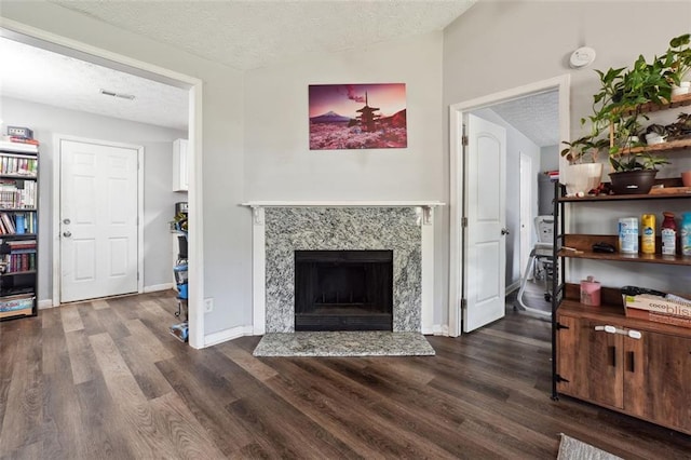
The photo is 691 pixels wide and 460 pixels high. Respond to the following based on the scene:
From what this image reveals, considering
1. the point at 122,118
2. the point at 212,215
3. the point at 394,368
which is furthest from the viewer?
the point at 122,118

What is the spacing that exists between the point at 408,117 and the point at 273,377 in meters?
2.43

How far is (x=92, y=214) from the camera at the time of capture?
3.93m

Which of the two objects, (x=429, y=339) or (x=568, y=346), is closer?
(x=568, y=346)

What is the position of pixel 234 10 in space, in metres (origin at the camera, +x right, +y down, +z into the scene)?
(-0.78, -1.55, 2.06)

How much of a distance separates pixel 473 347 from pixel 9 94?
560 cm

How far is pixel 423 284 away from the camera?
9.00 ft

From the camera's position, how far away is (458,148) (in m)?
2.60

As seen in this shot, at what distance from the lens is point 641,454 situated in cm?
134

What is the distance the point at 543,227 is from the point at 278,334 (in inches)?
183

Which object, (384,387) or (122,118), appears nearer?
(384,387)

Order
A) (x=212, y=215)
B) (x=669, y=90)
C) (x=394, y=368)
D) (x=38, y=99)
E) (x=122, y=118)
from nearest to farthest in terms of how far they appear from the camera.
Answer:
(x=669, y=90), (x=394, y=368), (x=212, y=215), (x=38, y=99), (x=122, y=118)

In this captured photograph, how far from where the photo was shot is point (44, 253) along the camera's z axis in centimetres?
360

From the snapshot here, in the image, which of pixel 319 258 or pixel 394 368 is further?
pixel 319 258

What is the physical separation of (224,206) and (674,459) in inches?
124

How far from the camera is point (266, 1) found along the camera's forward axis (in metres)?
2.02

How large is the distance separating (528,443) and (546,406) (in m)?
0.39

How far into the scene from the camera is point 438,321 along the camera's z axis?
2.74m

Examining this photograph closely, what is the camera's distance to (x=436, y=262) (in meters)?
2.74

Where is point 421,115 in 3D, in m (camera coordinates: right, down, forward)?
(0.70, -1.06, 2.70)

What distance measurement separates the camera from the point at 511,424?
1542mm

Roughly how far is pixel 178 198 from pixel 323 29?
3546 mm

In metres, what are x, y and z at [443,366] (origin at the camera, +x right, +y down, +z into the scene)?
(0.72, 1.00, 2.15)
